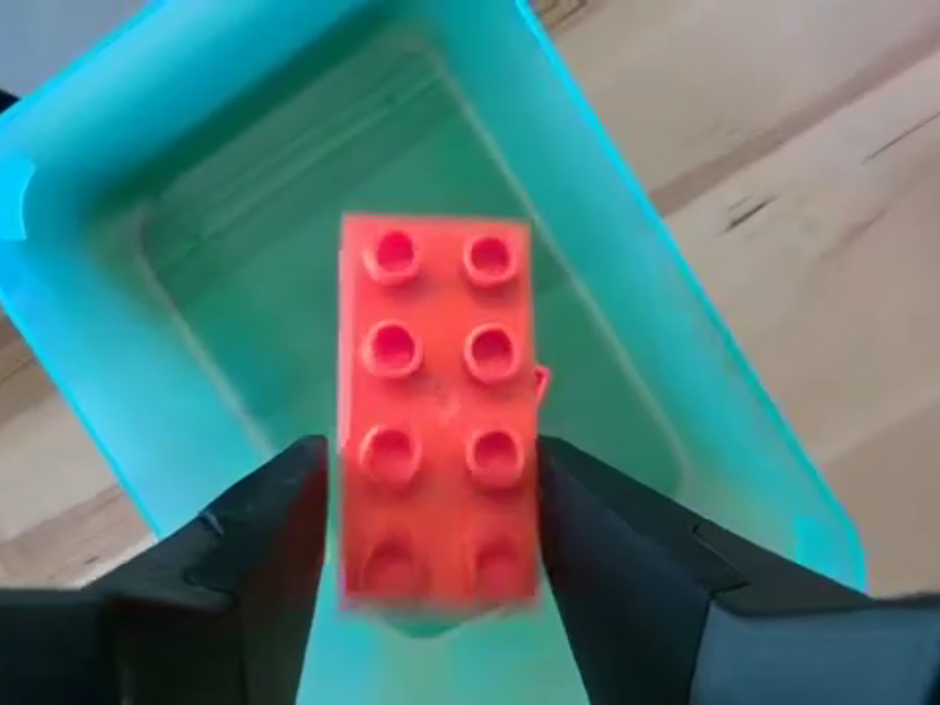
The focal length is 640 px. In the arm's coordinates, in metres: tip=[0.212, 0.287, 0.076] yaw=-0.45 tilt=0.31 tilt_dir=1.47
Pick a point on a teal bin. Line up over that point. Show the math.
Teal bin: at (46, 159)
Spot straight below the gripper: (440, 469)
Error right in the image ≈ -0.097 m
Error up in the image ≈ 0.065 m
Image right, in the arm's axes = (cos(yaw), sin(yaw)) = (cos(-0.45), sin(-0.45)) = (0.900, -0.435)
Image up, in the arm's axes = (-sin(yaw), cos(yaw)) = (0.435, 0.900)
Move = error right × image right + error up × image up = -0.097 × (0.900, -0.435) + 0.065 × (0.435, 0.900) = (-0.059, 0.101) m
New position = tip + move = (0.212, 0.287) + (-0.059, 0.101) = (0.153, 0.388) m
Distance to move = √((-0.059)² + 0.101²) = 0.117 m
Lined up before moving (within 0.02 m)? 0.117 ≥ 0.02, so no
